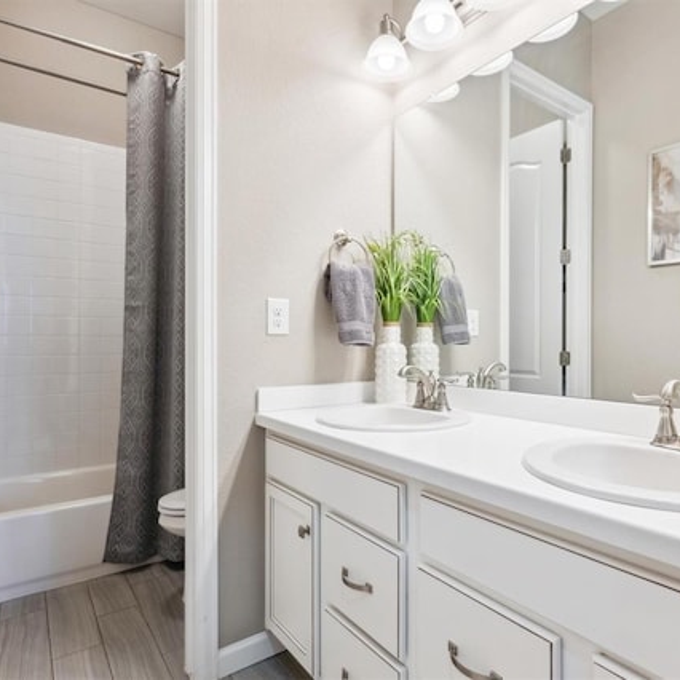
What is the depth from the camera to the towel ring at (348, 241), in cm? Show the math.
Edge pixels: (328, 253), (370, 253)
Real span across the line of sight ≈ 14.9 cm
Span in pixels = 370 - 328 = 42 px
Focal length ≈ 480 px
Distance = focal length · real span / span in pixels = 480 · 14.9 / 42 = 170.3 cm
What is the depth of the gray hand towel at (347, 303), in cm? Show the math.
Edge pixels: (347, 262), (355, 345)
Real span across the line of sight ≈ 27.8 cm
Span in pixels = √((355 - 347)² + (345 - 262)²) = 83 px
Distance = focal length · real span / span in pixels = 480 · 27.8 / 83 = 160.8 cm
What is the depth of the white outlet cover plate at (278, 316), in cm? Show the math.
Edge pixels: (278, 298), (278, 335)
Real span across the line of sight ≈ 12.3 cm
Span in pixels = 335 - 298 = 37 px
Distance = focal length · real span / span in pixels = 480 · 12.3 / 37 = 159.6 cm
